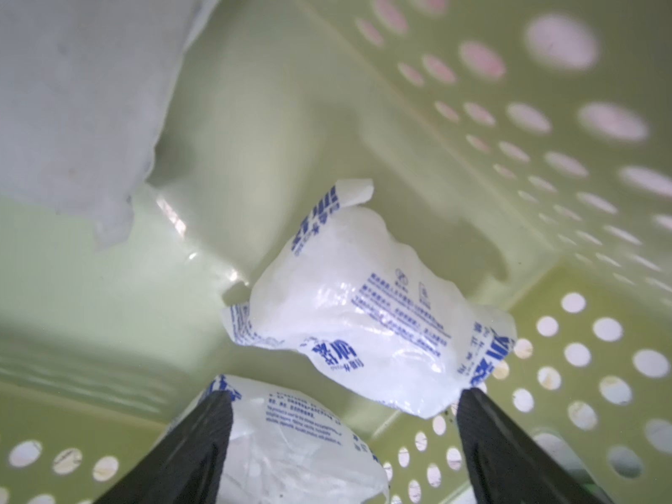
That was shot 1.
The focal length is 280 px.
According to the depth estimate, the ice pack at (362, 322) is 0.096 m from the camera.
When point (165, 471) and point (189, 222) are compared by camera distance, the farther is point (189, 222).
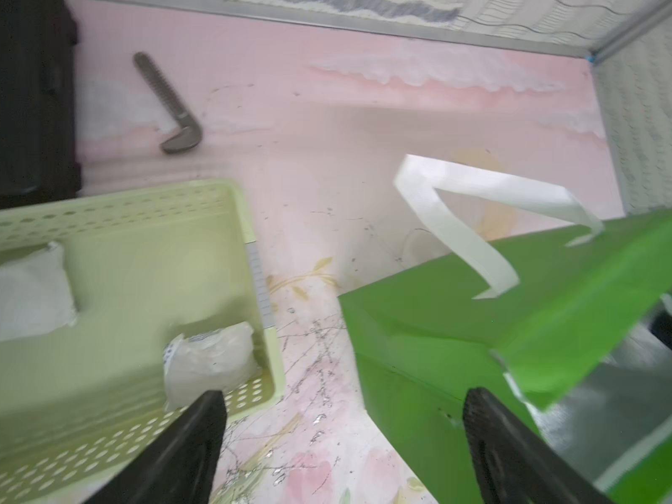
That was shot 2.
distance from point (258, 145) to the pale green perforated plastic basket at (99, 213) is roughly 0.187 m
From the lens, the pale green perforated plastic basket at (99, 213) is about 0.291 m away.
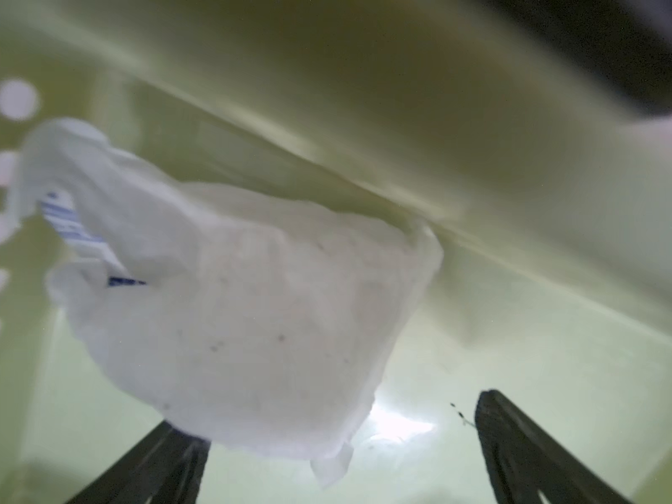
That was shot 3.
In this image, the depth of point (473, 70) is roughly 0.081 m.
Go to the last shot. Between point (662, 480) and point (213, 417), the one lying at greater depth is point (662, 480).
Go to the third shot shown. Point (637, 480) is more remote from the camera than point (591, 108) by 0.056 m.
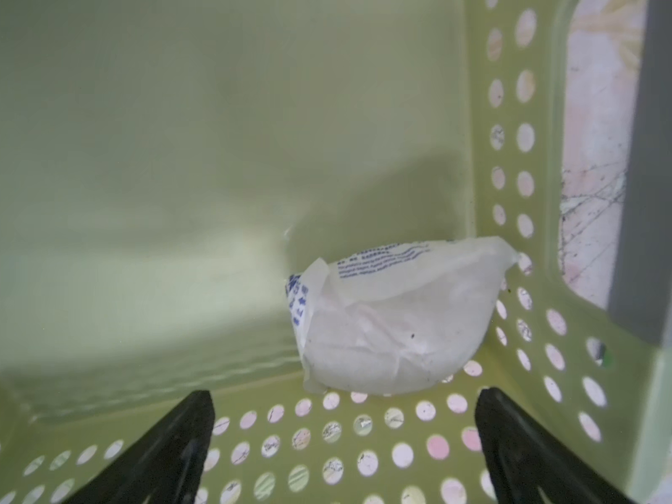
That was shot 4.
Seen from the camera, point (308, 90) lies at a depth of 0.119 m.
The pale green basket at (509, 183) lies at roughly 0.106 m from the camera.
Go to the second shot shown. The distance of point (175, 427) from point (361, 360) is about 0.287 m.
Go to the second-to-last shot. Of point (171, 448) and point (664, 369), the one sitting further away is point (664, 369).
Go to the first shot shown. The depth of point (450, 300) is 0.107 m.
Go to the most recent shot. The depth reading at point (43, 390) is 0.168 m.
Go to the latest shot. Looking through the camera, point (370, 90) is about 0.119 m away.
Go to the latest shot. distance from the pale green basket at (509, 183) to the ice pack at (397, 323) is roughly 0.068 m
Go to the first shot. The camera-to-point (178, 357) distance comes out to 0.137 m.
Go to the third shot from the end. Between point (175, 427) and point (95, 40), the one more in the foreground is point (175, 427).
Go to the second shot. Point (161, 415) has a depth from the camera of 0.310 m.
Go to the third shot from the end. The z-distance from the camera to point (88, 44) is 0.344 m.
